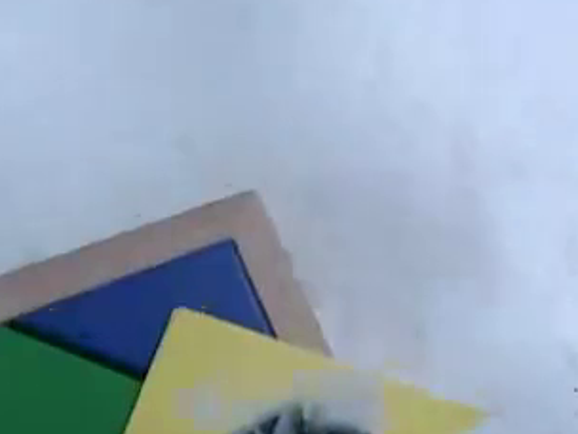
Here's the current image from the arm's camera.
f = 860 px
The range from the camera to point 132,236 is 0.176 m.
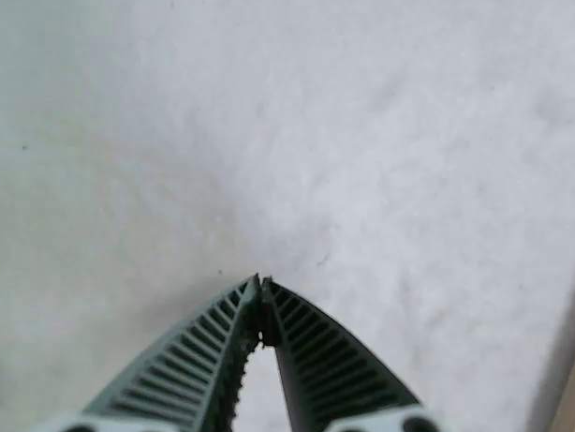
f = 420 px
The range from the camera to point 244,70 is 0.120 m.
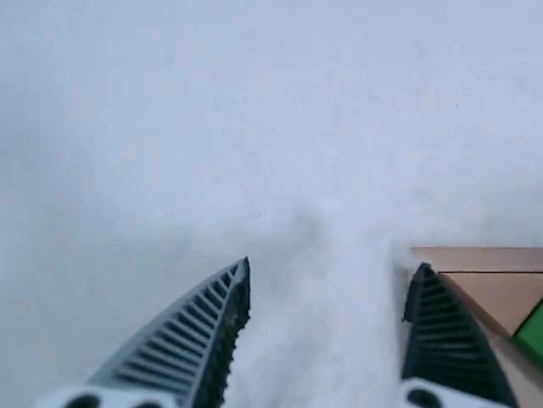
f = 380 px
The range from the camera to point 64,338 is 0.142 m.
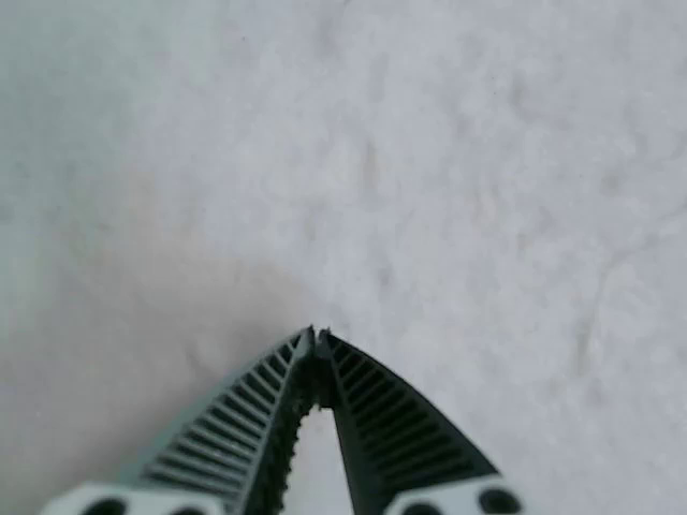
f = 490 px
The range from the camera to point 549,351 is 0.147 m.
